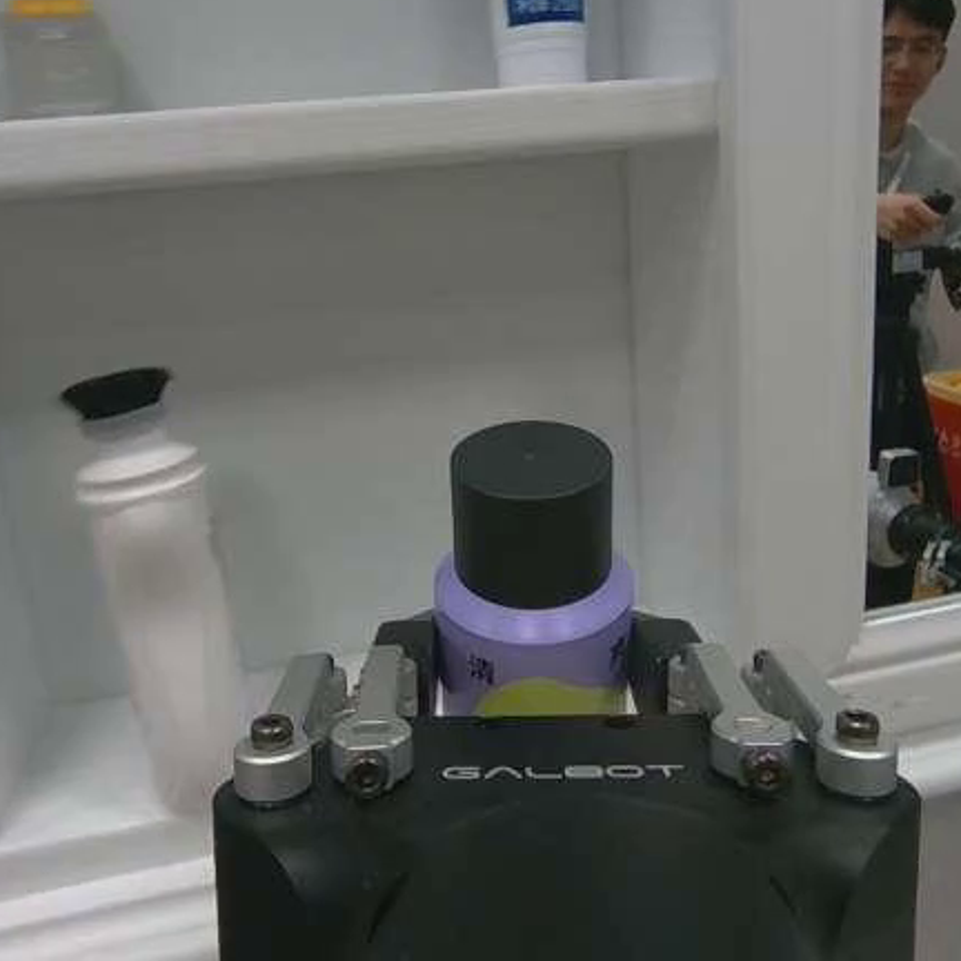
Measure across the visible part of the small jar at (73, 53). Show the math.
Actual span ≈ 3.7 cm
Edge pixels: (2, 58), (117, 51)
Apparent span = √((117 - 2)² + (58 - 51)²) = 115 px
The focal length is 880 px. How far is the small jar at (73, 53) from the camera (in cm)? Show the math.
Distance = focal length · actual span / apparent span = 880 · 3.7 / 115 = 28.3 cm
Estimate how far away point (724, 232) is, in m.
0.27
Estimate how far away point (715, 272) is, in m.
0.28
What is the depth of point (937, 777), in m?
0.32
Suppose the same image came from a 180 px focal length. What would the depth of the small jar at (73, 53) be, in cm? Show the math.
Distance = focal length · actual span / apparent span = 180 · 3.7 / 115 = 5.8 cm
